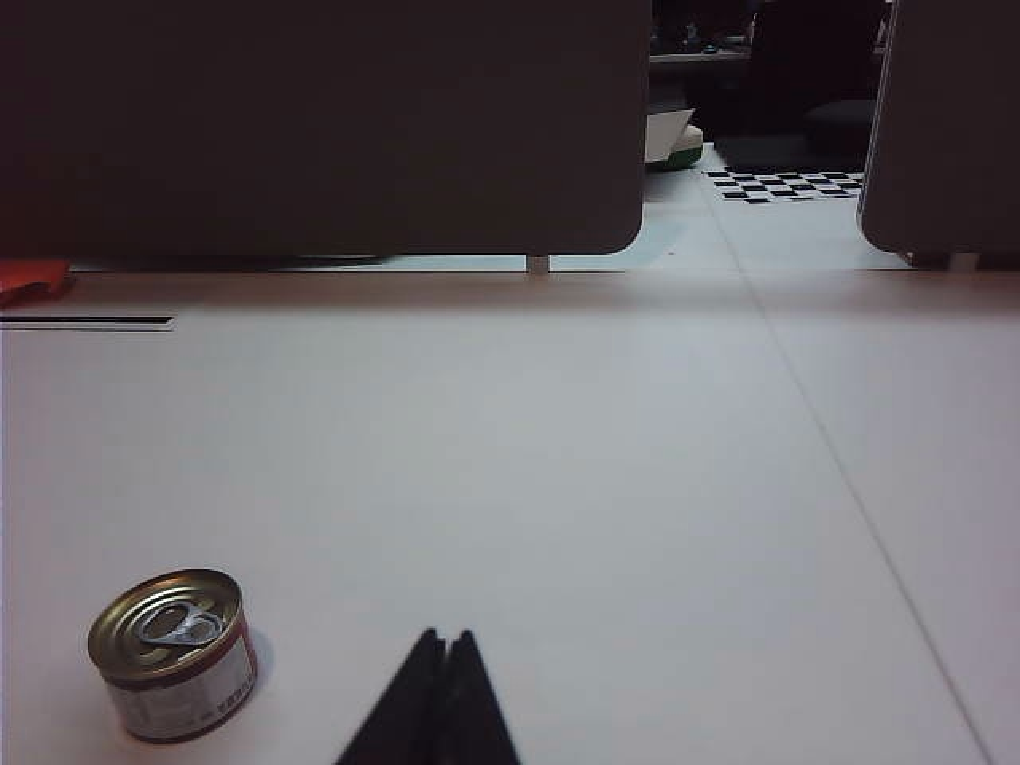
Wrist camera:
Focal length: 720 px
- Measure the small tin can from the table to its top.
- 0.039 m.
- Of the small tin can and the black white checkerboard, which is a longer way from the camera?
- The black white checkerboard.
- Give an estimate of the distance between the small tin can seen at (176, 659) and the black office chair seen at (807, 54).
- 3.064 m.
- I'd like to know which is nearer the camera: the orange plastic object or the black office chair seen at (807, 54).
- The orange plastic object.
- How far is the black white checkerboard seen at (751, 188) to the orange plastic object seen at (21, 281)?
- 0.879 m.
